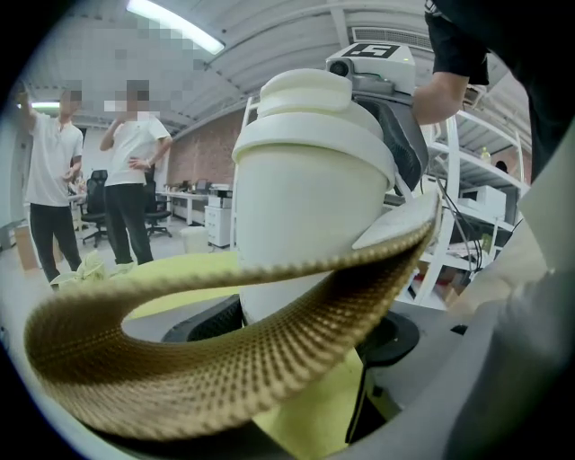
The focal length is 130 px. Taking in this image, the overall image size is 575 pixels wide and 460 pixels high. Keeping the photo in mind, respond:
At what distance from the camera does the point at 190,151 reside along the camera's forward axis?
2856 mm

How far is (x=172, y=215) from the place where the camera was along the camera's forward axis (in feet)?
11.393

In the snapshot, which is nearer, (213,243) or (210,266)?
(210,266)

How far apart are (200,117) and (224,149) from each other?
186.9 cm

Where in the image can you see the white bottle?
[305,225]

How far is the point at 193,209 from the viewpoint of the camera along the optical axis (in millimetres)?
3001

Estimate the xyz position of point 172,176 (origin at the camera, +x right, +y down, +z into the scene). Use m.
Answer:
(-3.782, -1.653, 3.361)

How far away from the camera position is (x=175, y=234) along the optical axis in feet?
6.837

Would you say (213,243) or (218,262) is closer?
(218,262)

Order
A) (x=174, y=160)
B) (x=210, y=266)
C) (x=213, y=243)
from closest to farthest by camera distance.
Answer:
(x=210, y=266) → (x=213, y=243) → (x=174, y=160)

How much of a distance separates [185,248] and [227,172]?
1671 millimetres

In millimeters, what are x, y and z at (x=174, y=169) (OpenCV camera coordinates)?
(-3671, -1856, 3291)

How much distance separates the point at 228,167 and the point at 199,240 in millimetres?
1609

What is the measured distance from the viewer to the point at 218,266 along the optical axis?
0.257 metres

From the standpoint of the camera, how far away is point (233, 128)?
2.166 m

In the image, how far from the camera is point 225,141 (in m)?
2.270

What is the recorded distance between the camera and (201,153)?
103.47 inches

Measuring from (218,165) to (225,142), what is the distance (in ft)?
1.611
